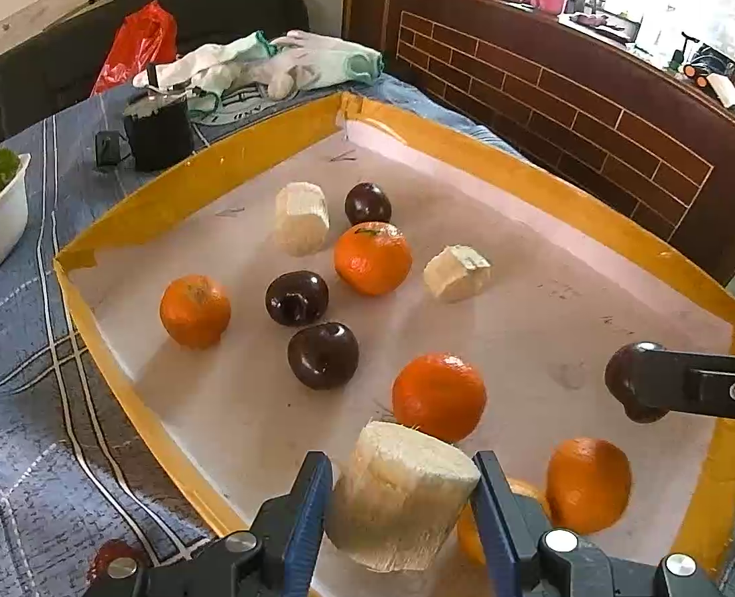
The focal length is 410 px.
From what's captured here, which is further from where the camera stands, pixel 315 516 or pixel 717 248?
pixel 717 248

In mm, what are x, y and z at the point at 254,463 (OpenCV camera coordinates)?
(-47, 65, 152)

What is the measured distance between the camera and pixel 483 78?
881 mm

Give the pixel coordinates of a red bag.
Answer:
[135,45]

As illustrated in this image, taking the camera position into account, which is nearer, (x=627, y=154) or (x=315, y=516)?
(x=315, y=516)

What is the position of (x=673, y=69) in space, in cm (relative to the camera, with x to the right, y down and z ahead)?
(58.2, -48.9, 55.6)

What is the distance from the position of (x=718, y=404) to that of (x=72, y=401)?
0.27m

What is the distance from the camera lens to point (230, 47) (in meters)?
0.38

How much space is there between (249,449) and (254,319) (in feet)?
0.22

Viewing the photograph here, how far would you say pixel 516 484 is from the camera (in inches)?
4.83

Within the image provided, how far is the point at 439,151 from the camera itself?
0.861 feet

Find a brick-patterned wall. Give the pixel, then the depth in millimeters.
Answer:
(571,118), 734 millimeters

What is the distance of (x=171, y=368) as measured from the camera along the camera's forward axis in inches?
7.07

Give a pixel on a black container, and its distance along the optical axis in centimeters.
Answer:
[159,128], 28.4 centimeters

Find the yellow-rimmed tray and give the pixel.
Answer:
(72, 306)

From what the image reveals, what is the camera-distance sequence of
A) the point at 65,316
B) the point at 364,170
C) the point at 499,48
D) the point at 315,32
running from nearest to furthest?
the point at 65,316 < the point at 364,170 < the point at 499,48 < the point at 315,32

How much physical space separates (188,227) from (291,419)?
0.15m

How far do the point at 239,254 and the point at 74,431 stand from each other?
13.2 cm

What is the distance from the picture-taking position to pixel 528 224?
9.62 inches

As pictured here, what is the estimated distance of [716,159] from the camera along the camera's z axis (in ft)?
1.69

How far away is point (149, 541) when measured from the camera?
13.0 centimetres
